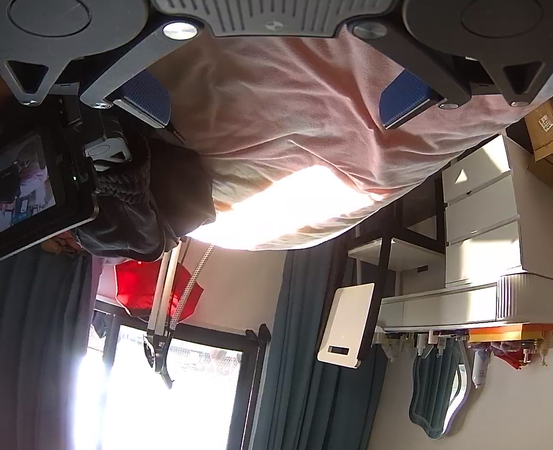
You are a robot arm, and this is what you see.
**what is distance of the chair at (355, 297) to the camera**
approximately 1387 millimeters

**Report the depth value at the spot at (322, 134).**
approximately 330 millimeters

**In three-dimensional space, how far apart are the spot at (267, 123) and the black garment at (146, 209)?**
approximately 170 millimeters

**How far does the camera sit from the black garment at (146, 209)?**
approximately 357 millimeters

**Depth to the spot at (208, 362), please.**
approximately 1831 millimeters

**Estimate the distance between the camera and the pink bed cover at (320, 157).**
approximately 371 millimeters

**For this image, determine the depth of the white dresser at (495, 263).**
approximately 936 millimeters

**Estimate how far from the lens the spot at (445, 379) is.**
approximately 1419 millimeters

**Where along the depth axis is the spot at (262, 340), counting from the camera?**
approximately 1831 millimeters

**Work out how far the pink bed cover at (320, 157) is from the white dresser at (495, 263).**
approximately 929 millimeters

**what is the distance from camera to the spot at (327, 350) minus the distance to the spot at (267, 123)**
approximately 1069 millimeters

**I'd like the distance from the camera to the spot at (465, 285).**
approximately 1047 millimeters

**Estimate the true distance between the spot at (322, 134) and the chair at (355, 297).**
approximately 1174 millimeters

